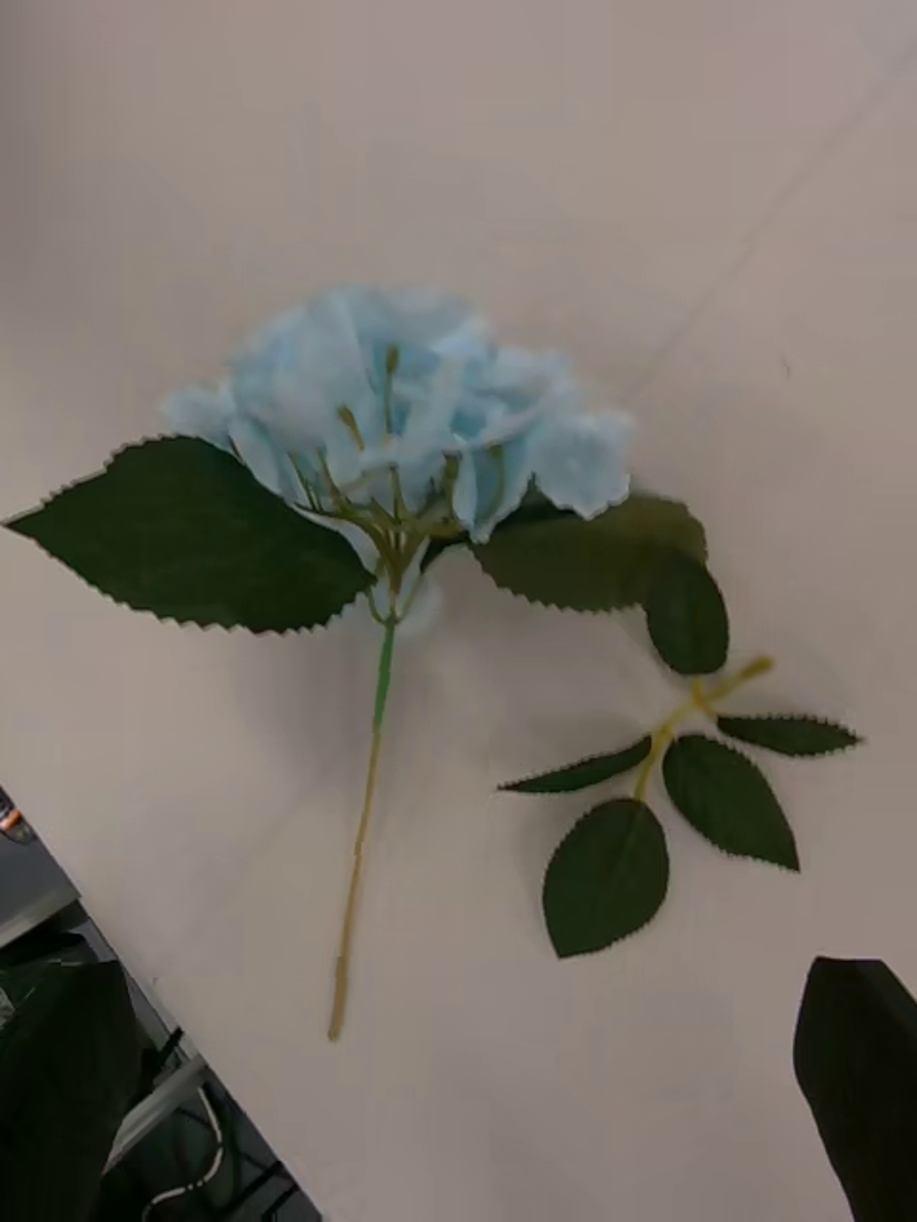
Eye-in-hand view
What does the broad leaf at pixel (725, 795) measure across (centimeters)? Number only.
2.9

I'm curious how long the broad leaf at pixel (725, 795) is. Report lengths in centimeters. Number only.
6.0

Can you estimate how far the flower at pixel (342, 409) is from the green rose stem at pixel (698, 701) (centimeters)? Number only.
16.3

